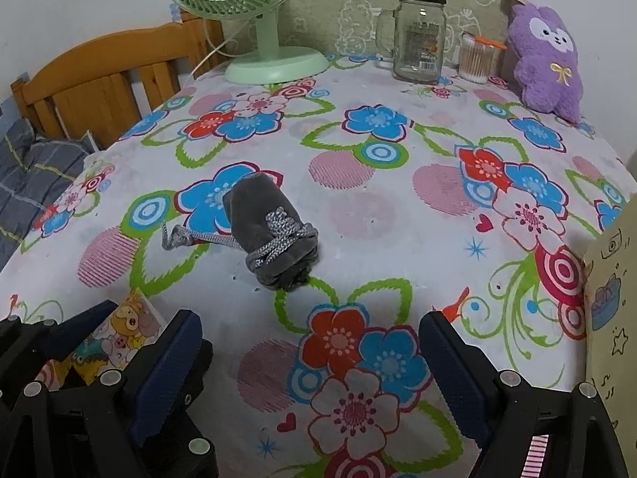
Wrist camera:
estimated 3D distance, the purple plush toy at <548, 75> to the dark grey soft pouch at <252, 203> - 469 millimetres.
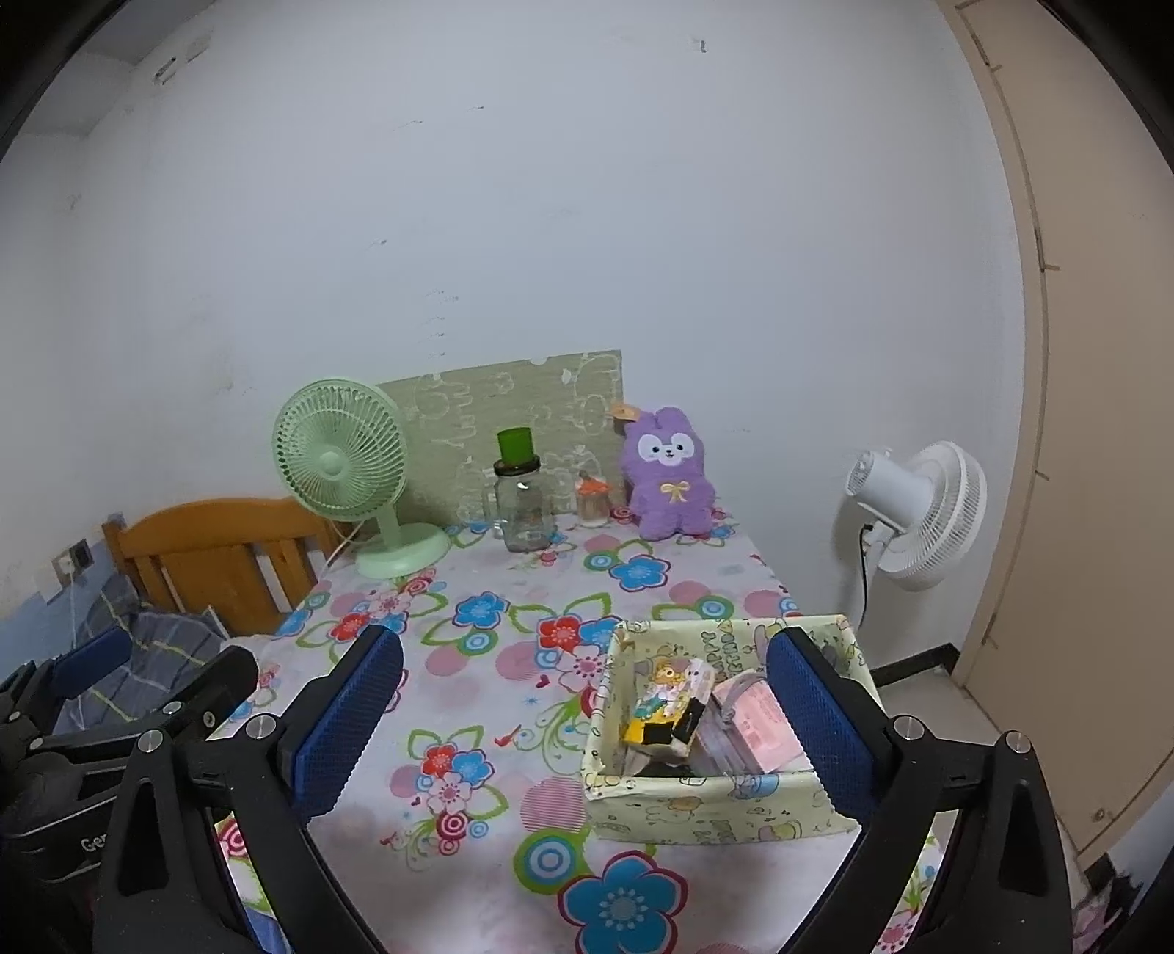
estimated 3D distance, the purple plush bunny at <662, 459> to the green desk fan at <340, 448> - 474 millimetres.
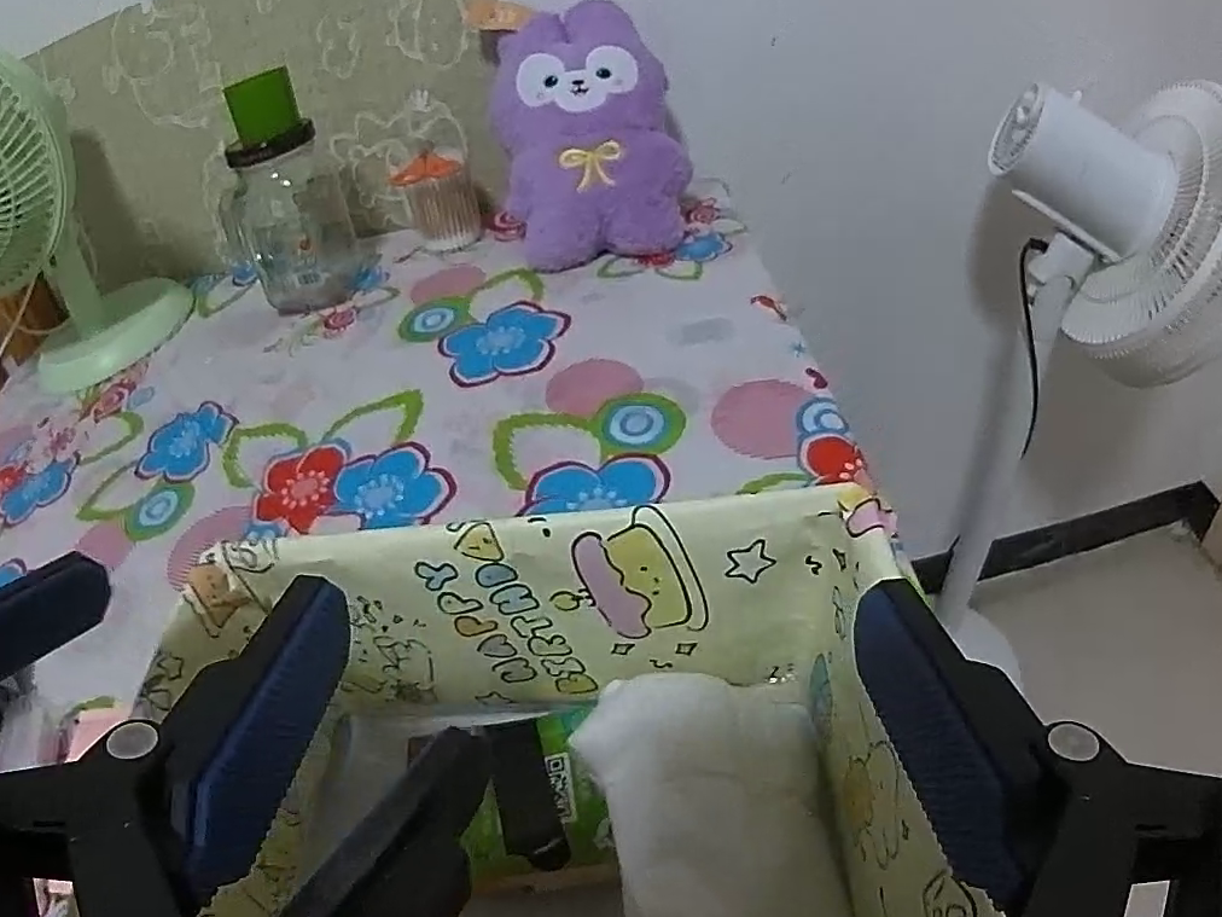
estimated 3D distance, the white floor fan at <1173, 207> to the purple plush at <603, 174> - 466 millimetres.
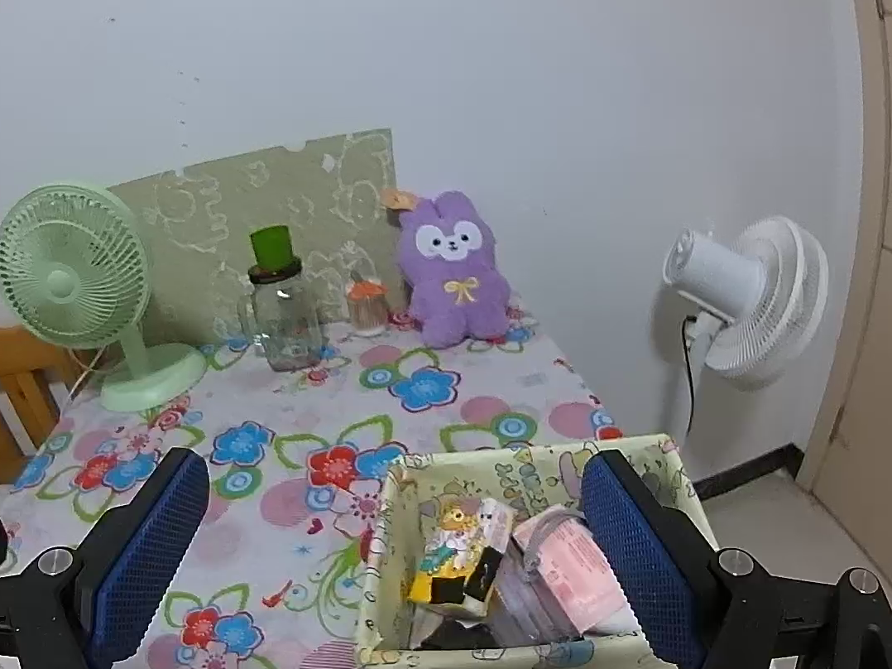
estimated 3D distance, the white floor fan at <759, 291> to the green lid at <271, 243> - 711 millimetres.
